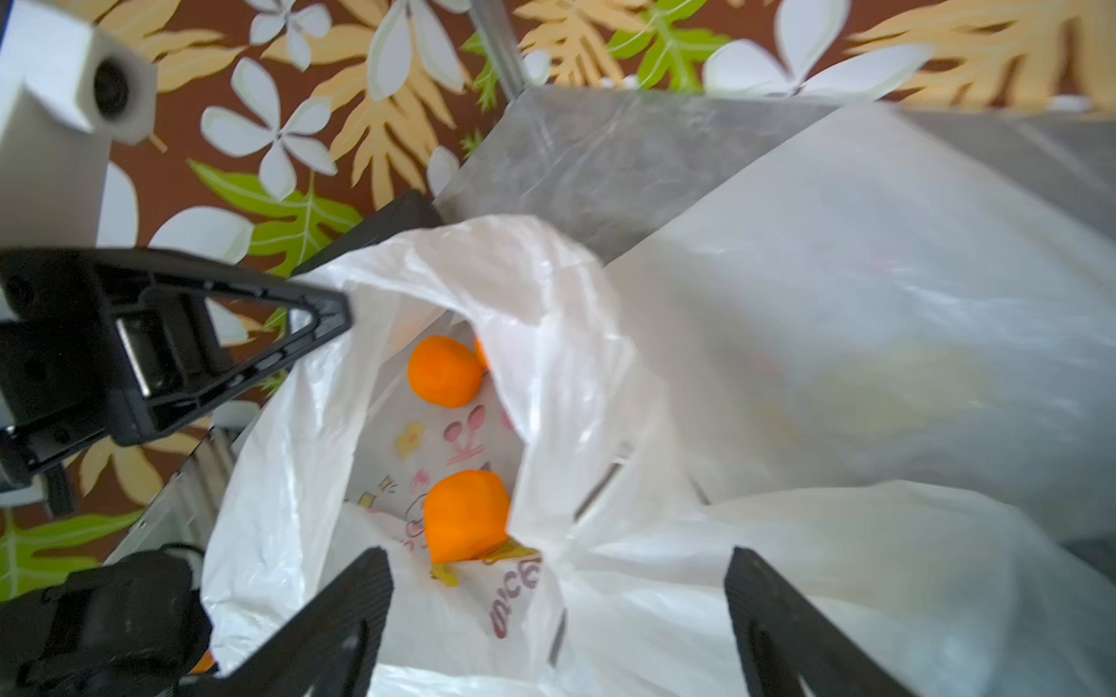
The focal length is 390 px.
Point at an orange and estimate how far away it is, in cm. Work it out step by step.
Position in the image: (443, 369)
Endpoints: (409, 360), (480, 384)
Apparent size = sqrt((480 - 409)^2 + (384 - 360)^2) = 75 px
Physical size ≈ 7.2 cm
Distance = focal length * physical size / apparent size = 390 * 7.2 / 75 = 37.4 cm
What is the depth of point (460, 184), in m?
0.627
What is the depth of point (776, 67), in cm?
46.1
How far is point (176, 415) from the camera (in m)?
0.152
